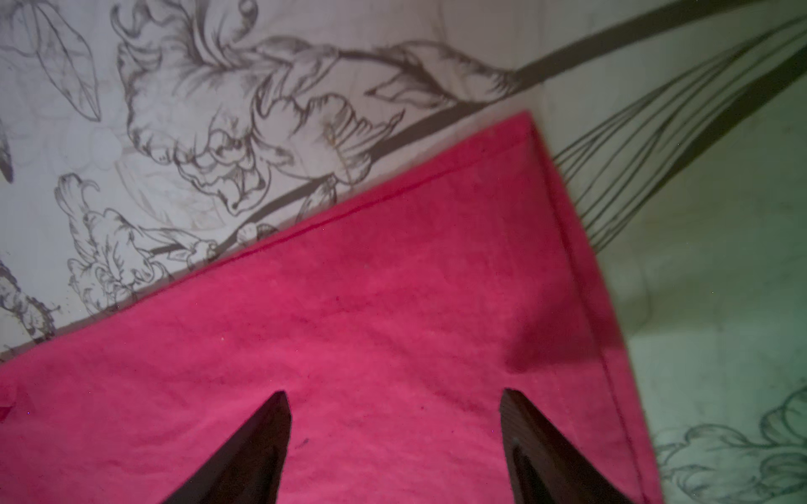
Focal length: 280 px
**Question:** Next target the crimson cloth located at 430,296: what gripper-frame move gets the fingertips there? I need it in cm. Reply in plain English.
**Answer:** I'd say 1.1 centimetres right, 2.7 centimetres up and 2.2 centimetres forward.

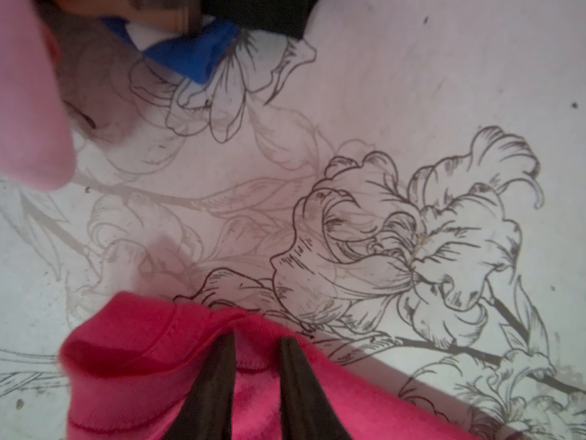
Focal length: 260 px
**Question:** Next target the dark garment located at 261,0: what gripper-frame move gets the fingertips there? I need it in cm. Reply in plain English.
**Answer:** I'd say 0.0 centimetres right, 10.1 centimetres up and 2.2 centimetres forward.

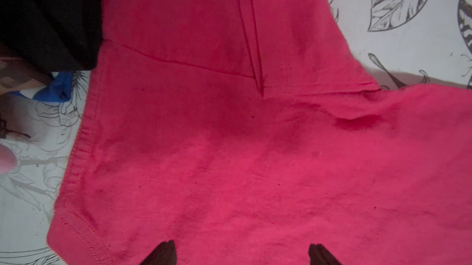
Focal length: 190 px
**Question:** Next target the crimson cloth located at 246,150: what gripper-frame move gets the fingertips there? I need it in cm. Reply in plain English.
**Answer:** I'd say 0.2 centimetres right, 1.7 centimetres up and 7.0 centimetres forward.

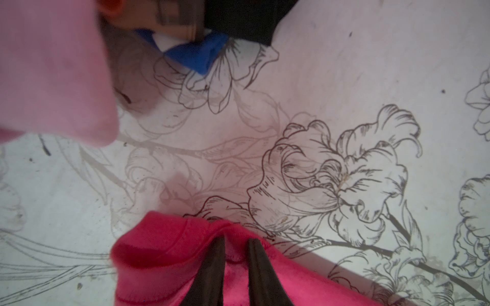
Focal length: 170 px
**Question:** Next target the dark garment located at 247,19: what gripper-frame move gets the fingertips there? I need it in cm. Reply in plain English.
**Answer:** I'd say 0.4 centimetres right, 10.0 centimetres up and 2.0 centimetres forward.

